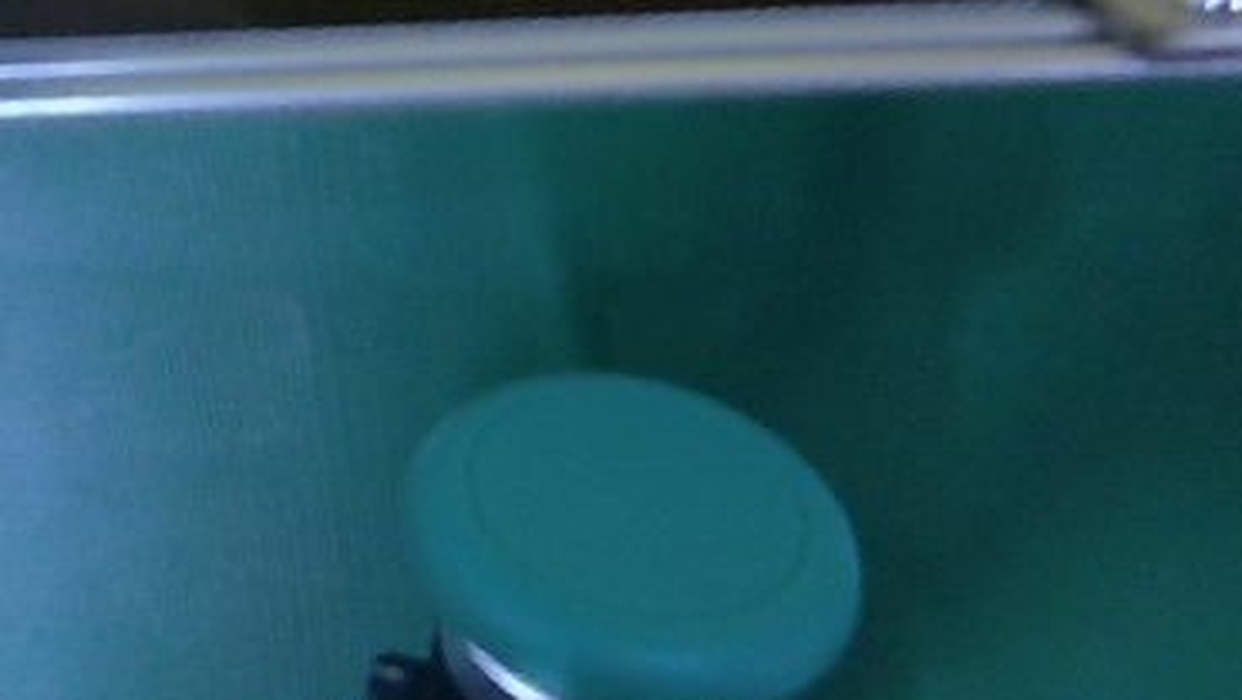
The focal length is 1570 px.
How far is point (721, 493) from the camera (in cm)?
14.5
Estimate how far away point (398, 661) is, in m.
0.151
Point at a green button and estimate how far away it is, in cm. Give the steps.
Position in the image: (624, 540)
Endpoints: (415, 545), (853, 545)
Size in pixels = 853 - 415 = 438 px
Real size: about 3.9 cm
Depth = focal length * real size / size in pixels = 1570 * 3.9 / 438 = 14.0 cm
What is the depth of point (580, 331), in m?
0.158
